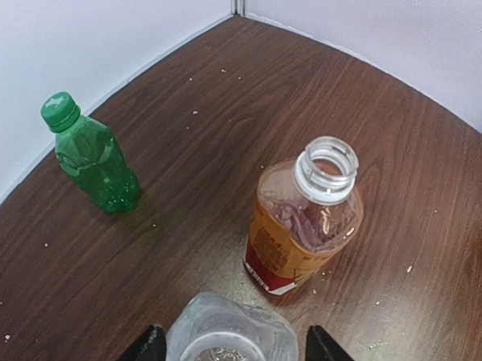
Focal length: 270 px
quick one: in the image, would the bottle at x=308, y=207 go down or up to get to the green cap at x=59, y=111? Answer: Up.
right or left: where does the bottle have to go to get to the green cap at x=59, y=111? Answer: Left.
